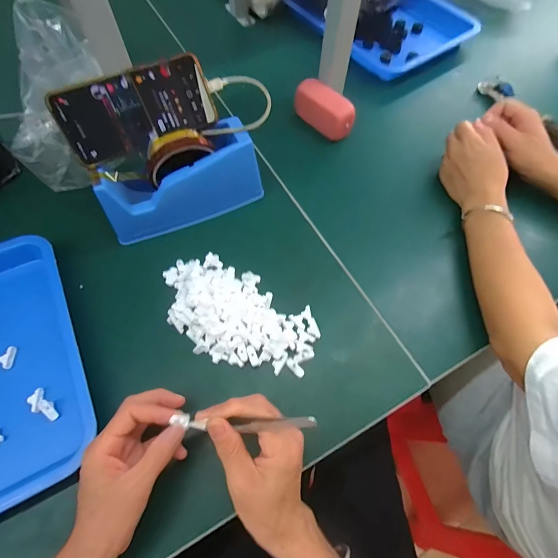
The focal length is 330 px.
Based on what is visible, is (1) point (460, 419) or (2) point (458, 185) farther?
(1) point (460, 419)

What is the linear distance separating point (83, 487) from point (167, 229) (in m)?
0.295

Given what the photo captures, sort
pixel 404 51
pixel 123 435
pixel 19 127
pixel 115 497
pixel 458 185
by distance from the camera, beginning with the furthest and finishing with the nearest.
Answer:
pixel 404 51
pixel 19 127
pixel 458 185
pixel 123 435
pixel 115 497

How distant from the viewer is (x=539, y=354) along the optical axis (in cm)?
30.4

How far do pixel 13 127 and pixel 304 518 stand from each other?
0.643m

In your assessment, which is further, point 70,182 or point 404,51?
point 404,51

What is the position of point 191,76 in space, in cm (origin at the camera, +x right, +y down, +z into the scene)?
(-10.1, -23.3, 38.0)

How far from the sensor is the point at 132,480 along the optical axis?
0.263m

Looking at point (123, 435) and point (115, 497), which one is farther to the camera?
point (123, 435)

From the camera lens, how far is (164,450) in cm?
27.9

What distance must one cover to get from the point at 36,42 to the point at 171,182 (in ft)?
1.133

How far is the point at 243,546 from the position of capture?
401 millimetres

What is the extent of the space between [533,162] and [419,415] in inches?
24.08

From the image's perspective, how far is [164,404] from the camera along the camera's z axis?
1.029ft

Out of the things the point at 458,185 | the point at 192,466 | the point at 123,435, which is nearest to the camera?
the point at 123,435

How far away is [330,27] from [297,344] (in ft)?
1.423

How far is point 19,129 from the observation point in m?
0.505

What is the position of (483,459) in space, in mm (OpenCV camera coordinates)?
(300, 265, 481)

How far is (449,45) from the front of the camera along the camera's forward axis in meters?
0.635

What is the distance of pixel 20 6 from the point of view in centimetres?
46.6

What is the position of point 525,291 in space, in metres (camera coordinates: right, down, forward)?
(0.255, 0.013, 0.339)

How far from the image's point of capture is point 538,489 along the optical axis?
0.411m

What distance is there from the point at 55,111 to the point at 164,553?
0.447 metres
